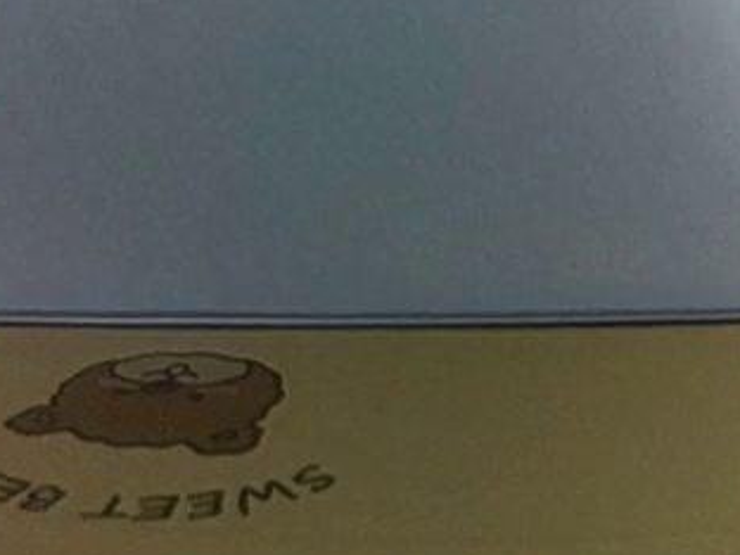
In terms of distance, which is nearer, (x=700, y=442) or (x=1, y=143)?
(x=700, y=442)

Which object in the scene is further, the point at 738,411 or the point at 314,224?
the point at 314,224

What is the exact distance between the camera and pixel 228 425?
0.081 metres

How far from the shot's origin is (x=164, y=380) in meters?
0.090

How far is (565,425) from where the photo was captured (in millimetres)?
77

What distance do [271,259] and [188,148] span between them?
17 millimetres

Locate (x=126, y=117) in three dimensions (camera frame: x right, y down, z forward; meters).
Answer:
(-0.030, -0.019, 0.096)

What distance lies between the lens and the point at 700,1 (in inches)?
3.31

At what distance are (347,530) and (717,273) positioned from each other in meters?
0.056

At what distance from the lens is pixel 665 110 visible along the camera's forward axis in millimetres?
88

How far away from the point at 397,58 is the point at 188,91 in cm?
2.5

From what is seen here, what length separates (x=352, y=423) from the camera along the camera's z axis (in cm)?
8.0

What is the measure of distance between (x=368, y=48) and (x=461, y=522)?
0.053 metres

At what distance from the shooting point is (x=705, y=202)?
0.296ft

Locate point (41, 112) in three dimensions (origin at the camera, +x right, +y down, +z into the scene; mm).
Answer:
(-42, -20, 97)

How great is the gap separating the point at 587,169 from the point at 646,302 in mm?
18

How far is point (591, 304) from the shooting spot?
0.095 metres

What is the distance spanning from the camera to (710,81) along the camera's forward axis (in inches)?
3.40

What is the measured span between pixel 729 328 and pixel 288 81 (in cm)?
6.1

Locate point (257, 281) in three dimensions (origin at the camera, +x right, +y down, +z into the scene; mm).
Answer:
(-14, 0, 100)

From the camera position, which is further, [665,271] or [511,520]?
[665,271]
